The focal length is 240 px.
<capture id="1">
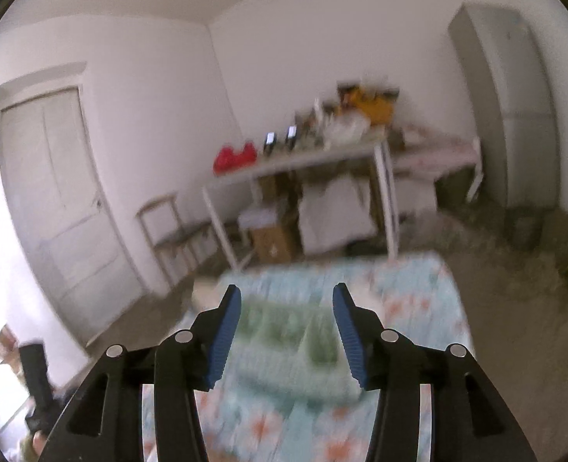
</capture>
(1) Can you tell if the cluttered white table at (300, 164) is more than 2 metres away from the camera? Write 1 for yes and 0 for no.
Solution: 0
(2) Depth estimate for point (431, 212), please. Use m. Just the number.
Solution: 1.29
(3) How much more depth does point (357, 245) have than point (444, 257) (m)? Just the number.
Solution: 0.46
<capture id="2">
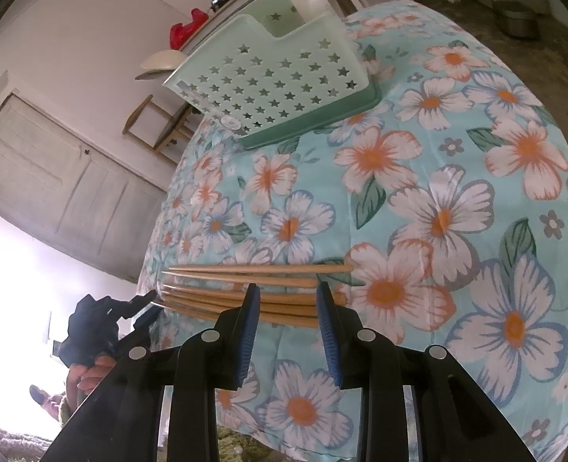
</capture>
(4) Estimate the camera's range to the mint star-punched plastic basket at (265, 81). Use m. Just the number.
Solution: 0.19
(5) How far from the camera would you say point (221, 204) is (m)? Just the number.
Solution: 0.26
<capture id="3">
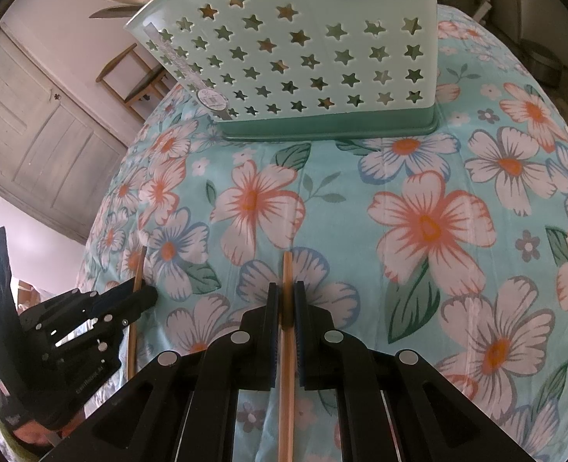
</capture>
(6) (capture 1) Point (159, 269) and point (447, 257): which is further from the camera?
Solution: point (159, 269)
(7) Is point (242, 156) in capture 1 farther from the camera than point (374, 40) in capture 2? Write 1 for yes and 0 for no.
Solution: 1
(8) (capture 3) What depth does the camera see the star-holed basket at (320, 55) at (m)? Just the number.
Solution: 0.10
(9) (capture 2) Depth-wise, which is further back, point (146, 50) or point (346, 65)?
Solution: point (146, 50)
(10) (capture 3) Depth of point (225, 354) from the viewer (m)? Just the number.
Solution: 0.07
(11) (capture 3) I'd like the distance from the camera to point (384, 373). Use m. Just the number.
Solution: 0.06
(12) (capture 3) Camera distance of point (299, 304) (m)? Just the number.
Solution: 0.10
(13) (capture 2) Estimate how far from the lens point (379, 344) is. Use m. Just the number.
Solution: 0.07
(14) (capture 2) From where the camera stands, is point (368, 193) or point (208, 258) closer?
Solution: point (368, 193)
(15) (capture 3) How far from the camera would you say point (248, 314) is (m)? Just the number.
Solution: 0.09
